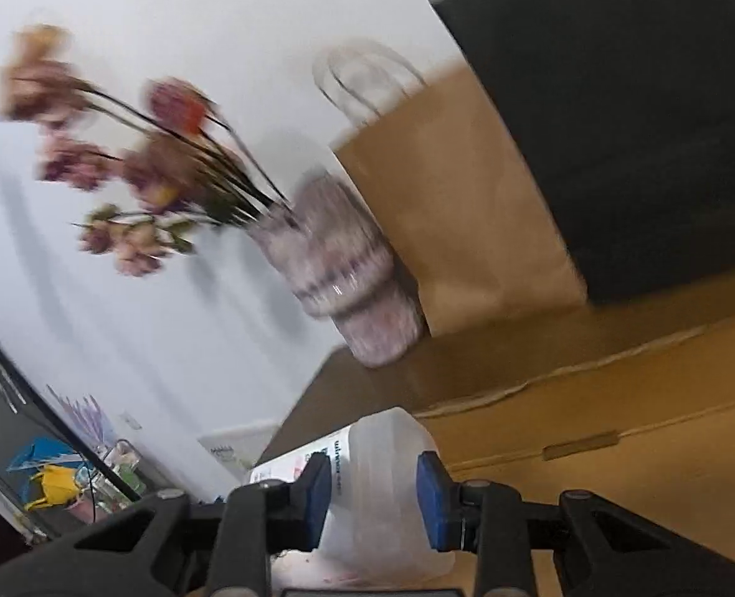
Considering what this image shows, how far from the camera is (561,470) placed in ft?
0.939

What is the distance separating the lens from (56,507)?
187.3 centimetres

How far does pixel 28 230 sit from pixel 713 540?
1.452 m

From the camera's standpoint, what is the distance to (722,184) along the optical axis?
28.6 cm

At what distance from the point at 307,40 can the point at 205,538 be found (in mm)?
534

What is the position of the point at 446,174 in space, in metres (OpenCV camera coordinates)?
(0.079, -0.126, 0.454)

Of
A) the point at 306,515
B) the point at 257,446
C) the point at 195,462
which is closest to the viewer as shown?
the point at 306,515

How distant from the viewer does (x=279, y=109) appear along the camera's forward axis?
554 mm

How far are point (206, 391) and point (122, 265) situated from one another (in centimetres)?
64.8

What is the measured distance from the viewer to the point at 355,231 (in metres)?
0.534

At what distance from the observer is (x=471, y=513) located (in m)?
0.087

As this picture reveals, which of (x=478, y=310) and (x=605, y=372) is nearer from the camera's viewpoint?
(x=605, y=372)

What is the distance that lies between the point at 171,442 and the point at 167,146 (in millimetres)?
1274

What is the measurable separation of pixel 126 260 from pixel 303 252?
21.5 centimetres

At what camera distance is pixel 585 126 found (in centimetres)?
32.5

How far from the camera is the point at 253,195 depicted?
1.752ft

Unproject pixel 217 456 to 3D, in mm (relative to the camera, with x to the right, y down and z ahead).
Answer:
(-463, 473, 1303)

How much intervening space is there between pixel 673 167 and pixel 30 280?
1.596m

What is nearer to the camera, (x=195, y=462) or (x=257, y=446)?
(x=257, y=446)

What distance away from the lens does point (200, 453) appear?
1352mm

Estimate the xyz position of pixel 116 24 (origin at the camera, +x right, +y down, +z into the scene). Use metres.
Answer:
(-0.384, -0.440, 0.550)

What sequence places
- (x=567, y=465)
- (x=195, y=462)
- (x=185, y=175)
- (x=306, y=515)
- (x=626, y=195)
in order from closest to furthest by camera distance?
(x=306, y=515) < (x=567, y=465) < (x=626, y=195) < (x=185, y=175) < (x=195, y=462)
